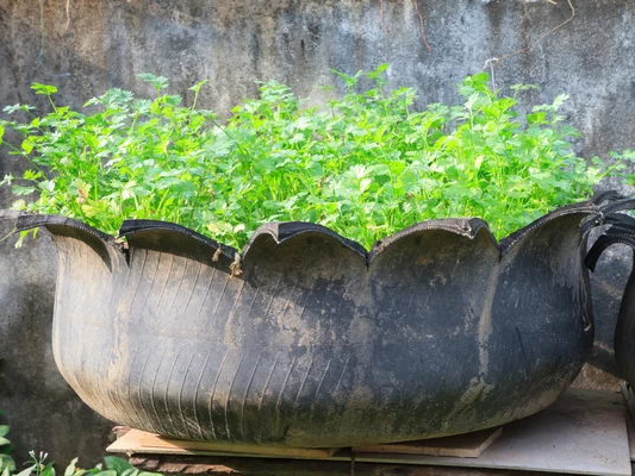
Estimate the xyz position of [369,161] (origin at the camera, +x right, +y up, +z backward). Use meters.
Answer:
(0.13, 0.19, -2.16)

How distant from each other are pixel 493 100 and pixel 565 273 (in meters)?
0.47

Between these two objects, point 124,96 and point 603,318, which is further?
point 603,318

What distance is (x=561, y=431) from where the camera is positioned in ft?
7.31

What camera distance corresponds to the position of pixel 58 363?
7.27 ft

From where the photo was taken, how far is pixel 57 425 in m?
3.26

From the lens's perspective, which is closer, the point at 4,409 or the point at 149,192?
the point at 149,192

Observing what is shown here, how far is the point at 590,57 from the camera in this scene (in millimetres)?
2708

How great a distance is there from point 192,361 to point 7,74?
5.41ft

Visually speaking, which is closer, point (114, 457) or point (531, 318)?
point (531, 318)

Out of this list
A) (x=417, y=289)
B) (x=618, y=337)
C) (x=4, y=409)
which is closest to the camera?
(x=417, y=289)

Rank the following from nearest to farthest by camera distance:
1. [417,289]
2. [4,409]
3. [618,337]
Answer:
[417,289]
[618,337]
[4,409]

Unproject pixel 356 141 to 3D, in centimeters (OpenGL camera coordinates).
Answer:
(10, 24, -219)

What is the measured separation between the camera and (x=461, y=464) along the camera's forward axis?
203 centimetres

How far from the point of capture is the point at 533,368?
6.56 feet

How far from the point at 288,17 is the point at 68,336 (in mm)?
1327

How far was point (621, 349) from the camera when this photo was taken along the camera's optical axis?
2256 mm

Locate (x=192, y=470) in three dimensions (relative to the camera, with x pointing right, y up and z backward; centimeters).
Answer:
(-30, -57, -216)

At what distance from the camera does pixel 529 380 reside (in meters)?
2.01

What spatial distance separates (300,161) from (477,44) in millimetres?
1019

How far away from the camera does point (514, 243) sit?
191cm

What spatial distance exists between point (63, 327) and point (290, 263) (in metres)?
0.68

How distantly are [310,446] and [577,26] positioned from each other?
1.56m
